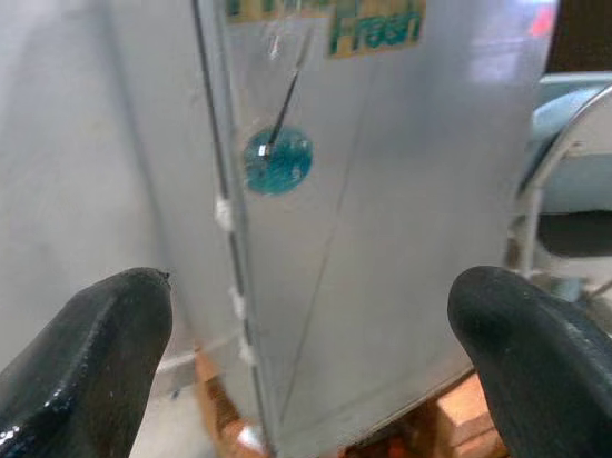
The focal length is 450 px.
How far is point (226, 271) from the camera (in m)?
0.516
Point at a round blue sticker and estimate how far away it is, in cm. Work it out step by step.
Location: (278, 160)
Edge pixels: (278, 133), (278, 193)
Size in pixels = 193 - 133 = 60 px
Actual size ~ 5.8 cm
Depth = focal length * actual size / size in pixels = 450 * 5.8 / 60 = 43.5 cm
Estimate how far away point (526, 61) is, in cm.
54.3
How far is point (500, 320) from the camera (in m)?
0.084
